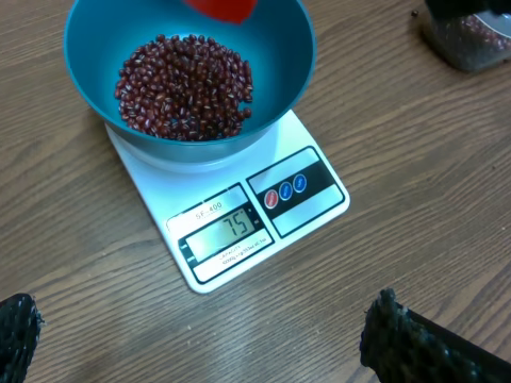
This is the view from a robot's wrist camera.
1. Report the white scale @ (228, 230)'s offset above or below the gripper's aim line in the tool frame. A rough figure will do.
The gripper should go 7 cm down.
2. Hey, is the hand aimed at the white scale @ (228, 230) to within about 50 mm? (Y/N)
N.
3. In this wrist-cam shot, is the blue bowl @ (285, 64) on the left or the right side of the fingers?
Confirmed: right.
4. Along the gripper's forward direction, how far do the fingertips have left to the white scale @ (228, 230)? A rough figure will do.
About 16 cm, forward only.
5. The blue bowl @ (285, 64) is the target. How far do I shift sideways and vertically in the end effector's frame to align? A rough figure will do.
Go 6 cm right and 4 cm up.
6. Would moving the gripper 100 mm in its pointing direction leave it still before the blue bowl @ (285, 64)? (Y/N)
Y.
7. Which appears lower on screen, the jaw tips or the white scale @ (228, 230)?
The jaw tips are lower in the shot.
